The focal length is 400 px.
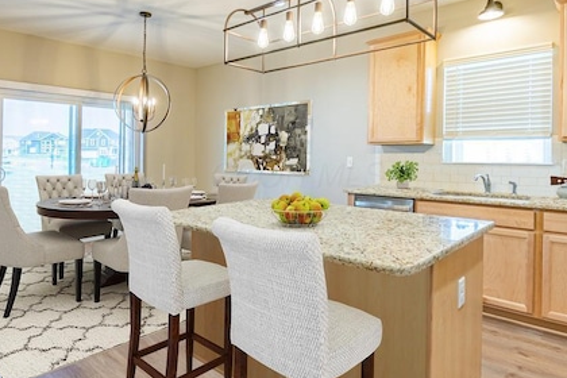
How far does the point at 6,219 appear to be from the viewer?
3.02 meters

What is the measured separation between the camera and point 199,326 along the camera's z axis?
2396 millimetres

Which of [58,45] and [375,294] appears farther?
[58,45]

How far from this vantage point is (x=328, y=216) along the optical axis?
84.9 inches

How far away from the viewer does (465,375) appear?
175 cm

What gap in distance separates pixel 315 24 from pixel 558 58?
7.54 ft

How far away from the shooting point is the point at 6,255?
3.10 metres

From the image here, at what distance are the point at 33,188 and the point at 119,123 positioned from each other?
1396mm

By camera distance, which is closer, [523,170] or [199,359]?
[199,359]

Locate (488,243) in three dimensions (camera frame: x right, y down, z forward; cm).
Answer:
(153, 41, 296)

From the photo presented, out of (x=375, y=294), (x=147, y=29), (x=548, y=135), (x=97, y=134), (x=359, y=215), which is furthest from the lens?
(x=97, y=134)

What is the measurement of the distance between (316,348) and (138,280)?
101 centimetres

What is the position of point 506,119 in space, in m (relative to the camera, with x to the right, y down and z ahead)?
(1.92, -0.60, 3.35)

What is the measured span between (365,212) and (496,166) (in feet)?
5.93

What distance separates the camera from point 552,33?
3.08m

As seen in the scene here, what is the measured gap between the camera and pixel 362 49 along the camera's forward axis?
168 inches

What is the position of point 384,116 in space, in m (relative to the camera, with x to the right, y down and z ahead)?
(0.98, -0.71, 3.84)

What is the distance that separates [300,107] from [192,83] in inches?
95.0

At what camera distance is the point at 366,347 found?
4.30 ft

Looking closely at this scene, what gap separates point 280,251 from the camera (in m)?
1.11

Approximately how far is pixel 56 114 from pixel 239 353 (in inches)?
190

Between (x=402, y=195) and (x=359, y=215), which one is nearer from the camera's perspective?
(x=359, y=215)

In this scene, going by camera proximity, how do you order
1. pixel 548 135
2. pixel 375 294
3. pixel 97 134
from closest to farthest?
pixel 375 294 < pixel 548 135 < pixel 97 134
